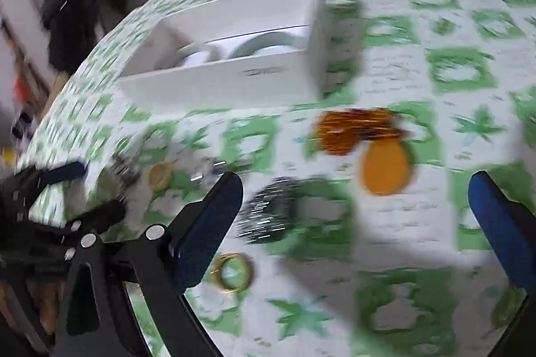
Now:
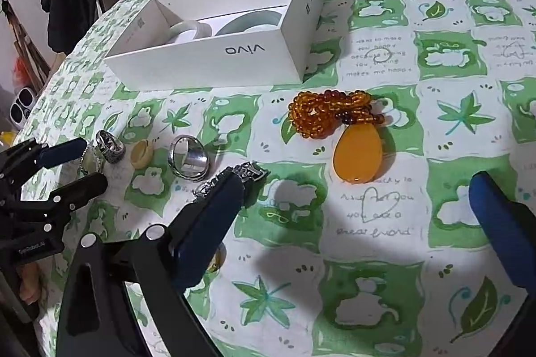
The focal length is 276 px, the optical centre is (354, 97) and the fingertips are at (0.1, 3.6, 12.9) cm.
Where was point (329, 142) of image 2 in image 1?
[353, 158]
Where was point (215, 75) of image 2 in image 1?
[231, 96]
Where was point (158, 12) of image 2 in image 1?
[167, 34]
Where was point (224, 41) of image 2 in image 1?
[241, 64]
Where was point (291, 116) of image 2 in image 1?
[313, 134]
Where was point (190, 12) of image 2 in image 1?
[199, 34]
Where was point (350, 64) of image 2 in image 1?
[367, 82]
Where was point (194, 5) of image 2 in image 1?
[203, 27]
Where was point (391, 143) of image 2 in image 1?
[413, 156]
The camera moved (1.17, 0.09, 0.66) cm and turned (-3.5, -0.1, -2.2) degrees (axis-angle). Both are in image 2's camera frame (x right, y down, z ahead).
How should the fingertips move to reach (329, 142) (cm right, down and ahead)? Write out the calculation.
Match in image 1: (353, 158)
Lens distortion: small
Without the rotation = (353, 158) rotated by (3.5, 0.1, 2.2) degrees = (351, 140)
Disparity in x = 351 − 329 = 22 px
Pixels from centre = 351 − 354 = -3 px
Depth = (focal length × move right − pixels from centre × move ahead) ÷ disparity = (276 × 1.17 − (-3) × 0.66) ÷ 22 = (322.92 − (-1.98)) ÷ 22 = 324.9 ÷ 22 = 14.8 cm
Right of the camera = (x − centre x) × depth ÷ focal length = (329 − 354) × 14.8 ÷ 276 = -1.3 cm
Down from the camera = (y − centre y) × depth ÷ focal length = (142 − 97) × 14.8 ÷ 276 = 2.4 cm
Offset = (right, down, depth) − fingertips = (-1.3, 2.4, 14.8) − (0.1, 3.6, 12.9) = (-1.4, -1.2, 1.9) cm
Between the fingers? no
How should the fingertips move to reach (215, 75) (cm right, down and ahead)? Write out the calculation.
Match in image 1: (231, 96)
Lens distortion: too large to triangulate
Estimated depth ≈ 17.2 cm
Right of the camera ≈ -9.6 cm
Down from the camera ≈ -1.5 cm
Offset = (right, down, depth) − fingertips = (-9.6, -1.5, 17.2) − (0.1, 3.6, 12.9) = (-9.7, -5.1, 4.3) cm
Between the fingers? no
